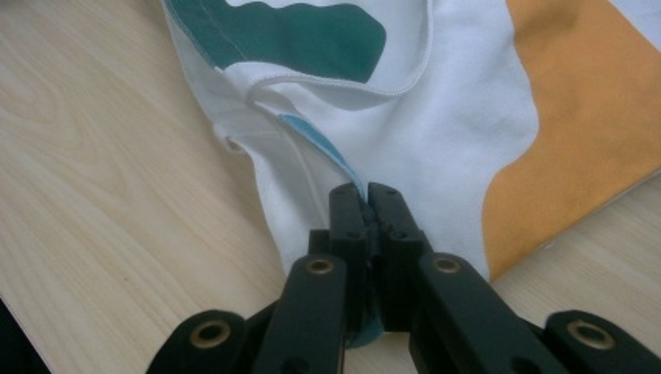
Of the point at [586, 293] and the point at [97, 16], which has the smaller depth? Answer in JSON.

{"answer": "point at [586, 293]"}

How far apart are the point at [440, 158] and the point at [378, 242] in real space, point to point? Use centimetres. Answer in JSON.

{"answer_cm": 10.3}

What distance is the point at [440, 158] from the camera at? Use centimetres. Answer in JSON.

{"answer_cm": 17.5}

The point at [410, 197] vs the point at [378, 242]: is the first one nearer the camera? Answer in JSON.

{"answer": false}

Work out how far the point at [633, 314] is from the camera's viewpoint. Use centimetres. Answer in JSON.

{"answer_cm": 15.8}

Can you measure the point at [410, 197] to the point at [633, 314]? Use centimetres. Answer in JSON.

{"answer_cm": 11.6}

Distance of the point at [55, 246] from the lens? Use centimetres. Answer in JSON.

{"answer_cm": 15.8}

